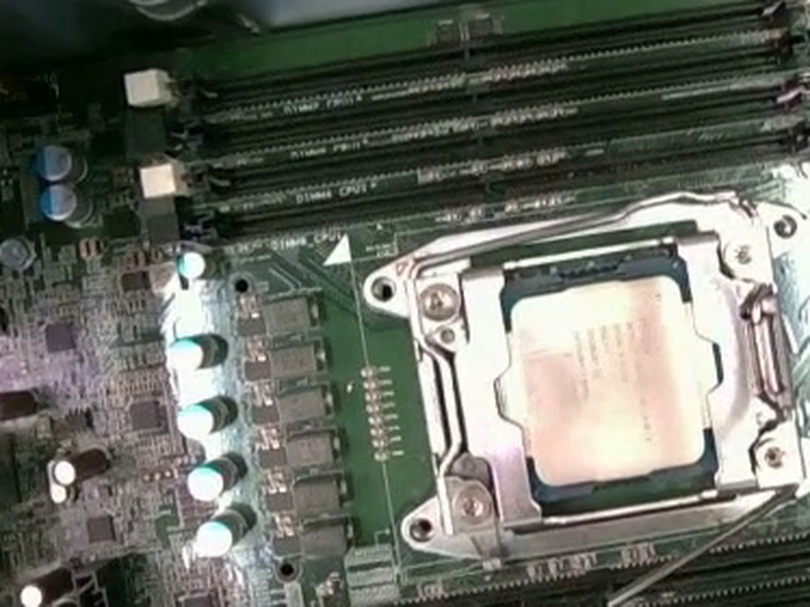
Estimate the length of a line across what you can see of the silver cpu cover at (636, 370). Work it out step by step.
True size ≈ 8.4 cm
Edge pixels: (424, 406), (787, 346)
Size in the image = √((787 − 424)² + (406 − 346)²) = 368 px
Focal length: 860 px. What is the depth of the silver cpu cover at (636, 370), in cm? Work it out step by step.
Distance = focal length × true size ÷ size in the image = 860 × 8.4 ÷ 368 = 19.6 cm
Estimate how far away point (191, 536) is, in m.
0.197
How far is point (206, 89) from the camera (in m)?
0.192
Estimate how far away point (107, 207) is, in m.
0.197
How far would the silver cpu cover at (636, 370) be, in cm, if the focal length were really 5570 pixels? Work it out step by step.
Distance = focal length × true size ÷ size in the image = 5570 × 8.4 ÷ 368 = 127.1 cm
